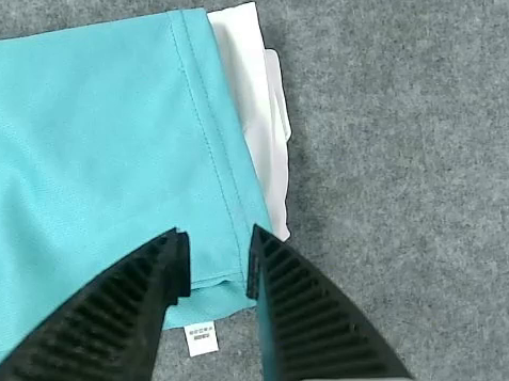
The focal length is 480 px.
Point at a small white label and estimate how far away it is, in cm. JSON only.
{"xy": [202, 336], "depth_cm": 22.1}
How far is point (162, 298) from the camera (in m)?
0.117
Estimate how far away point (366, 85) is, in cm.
28.5
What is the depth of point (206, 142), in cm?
21.9
